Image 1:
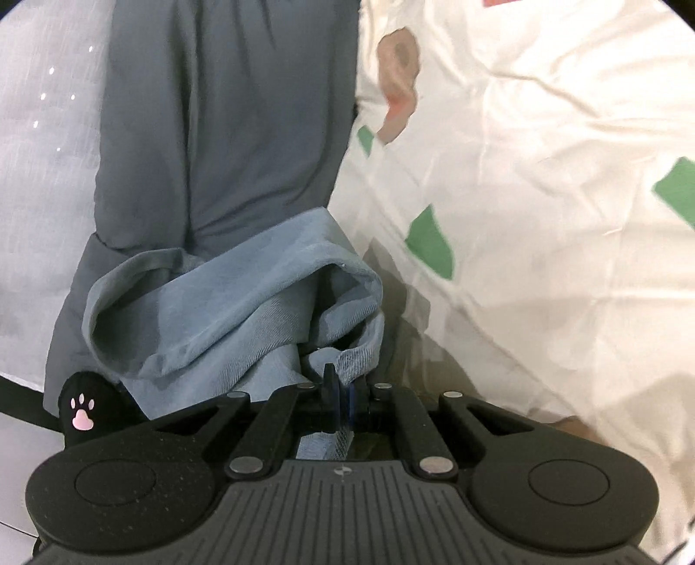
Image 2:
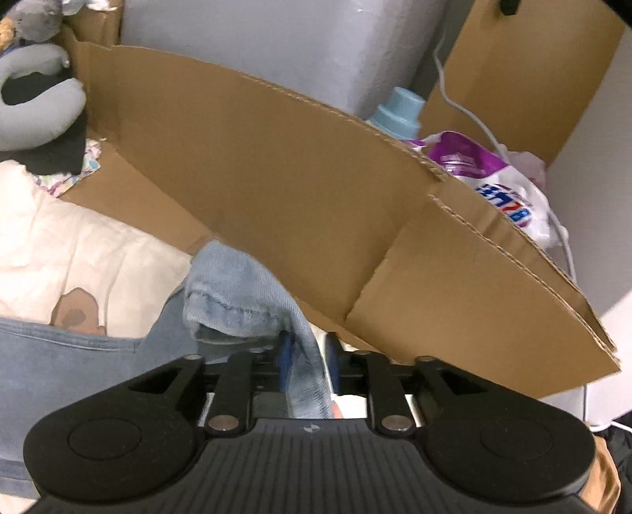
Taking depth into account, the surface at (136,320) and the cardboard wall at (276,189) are 20.7 cm apart.
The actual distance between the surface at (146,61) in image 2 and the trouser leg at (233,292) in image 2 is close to 33.4 cm.
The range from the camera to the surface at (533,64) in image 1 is 16.3 cm.
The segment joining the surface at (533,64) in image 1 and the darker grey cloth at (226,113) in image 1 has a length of 36.1 cm.
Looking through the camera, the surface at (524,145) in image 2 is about 35.0 cm away.
